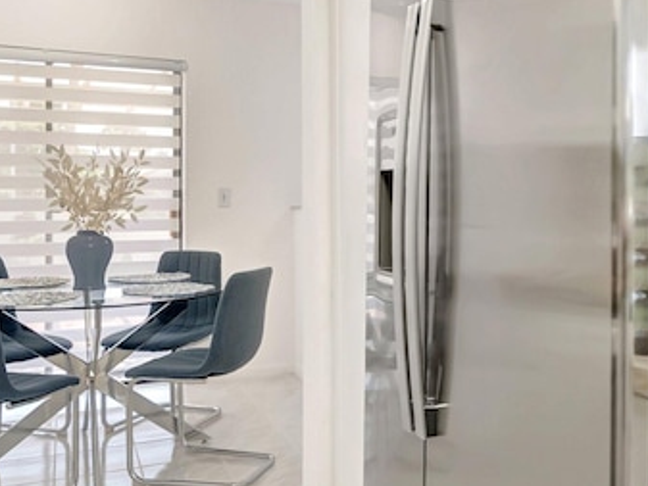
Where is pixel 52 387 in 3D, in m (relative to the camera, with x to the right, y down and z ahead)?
(-1.03, 0.55, 3.08)

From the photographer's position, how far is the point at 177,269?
429 cm

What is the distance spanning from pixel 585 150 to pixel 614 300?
0.22 m

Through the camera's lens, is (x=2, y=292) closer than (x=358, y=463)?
No

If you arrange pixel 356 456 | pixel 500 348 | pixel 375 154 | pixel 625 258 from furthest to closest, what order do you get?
1. pixel 356 456
2. pixel 375 154
3. pixel 500 348
4. pixel 625 258

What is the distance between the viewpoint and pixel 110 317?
4961 millimetres

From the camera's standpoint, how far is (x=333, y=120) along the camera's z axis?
234cm

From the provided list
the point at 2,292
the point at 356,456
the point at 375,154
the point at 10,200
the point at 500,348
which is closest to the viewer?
the point at 500,348

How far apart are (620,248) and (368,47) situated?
1206mm

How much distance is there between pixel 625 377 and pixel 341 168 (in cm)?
139

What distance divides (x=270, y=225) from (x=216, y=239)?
14.5 inches

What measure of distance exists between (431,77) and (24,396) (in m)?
2.23

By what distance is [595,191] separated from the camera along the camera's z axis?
3.33 ft

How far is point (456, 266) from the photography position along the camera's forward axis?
52.9 inches

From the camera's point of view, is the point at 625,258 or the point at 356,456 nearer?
the point at 625,258

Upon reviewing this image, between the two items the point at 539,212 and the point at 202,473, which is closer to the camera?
the point at 539,212

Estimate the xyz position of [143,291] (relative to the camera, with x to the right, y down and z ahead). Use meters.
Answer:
(-0.76, 0.20, 3.34)

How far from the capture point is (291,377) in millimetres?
5087

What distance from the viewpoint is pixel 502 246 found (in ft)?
4.01

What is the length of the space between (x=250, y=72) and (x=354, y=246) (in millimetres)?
3242

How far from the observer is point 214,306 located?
420cm

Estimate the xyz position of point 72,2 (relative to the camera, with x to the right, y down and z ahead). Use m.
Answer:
(-1.53, -1.49, 4.69)

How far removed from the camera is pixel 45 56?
4664mm
